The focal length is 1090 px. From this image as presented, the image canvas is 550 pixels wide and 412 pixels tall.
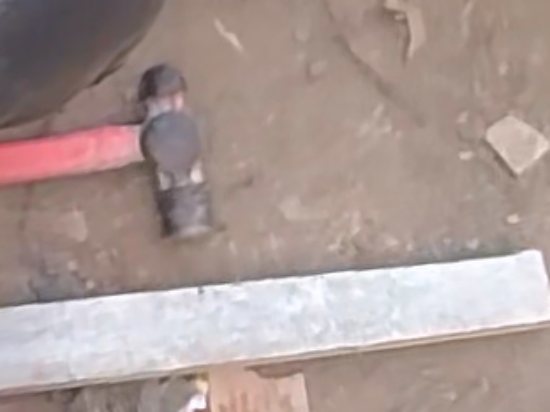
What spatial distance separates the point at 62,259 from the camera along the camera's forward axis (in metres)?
0.602

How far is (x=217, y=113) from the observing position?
2.078 feet

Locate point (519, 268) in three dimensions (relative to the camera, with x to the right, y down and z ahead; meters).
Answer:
(0.129, 0.034, 0.607)

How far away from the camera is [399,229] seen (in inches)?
24.71

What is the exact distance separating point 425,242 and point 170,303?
152 millimetres

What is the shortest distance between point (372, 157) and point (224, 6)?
123mm

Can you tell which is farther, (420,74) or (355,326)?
(420,74)

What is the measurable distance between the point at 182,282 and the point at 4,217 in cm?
10.6

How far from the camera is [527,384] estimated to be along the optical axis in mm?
608

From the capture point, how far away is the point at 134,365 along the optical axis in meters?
0.565

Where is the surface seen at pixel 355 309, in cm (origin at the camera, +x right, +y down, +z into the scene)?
(4.2, 5.5, 58.8)

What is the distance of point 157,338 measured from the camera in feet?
1.864

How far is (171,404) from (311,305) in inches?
3.56

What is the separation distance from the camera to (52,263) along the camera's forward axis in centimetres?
60.0

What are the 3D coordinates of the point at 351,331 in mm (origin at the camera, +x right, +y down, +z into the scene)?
(40, 66, 586)

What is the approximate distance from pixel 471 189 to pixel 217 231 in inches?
5.76

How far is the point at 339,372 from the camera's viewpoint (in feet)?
1.969

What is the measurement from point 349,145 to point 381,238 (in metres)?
0.056

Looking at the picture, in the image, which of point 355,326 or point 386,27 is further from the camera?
point 386,27

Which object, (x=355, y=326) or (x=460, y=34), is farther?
(x=460, y=34)

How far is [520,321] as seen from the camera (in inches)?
23.38
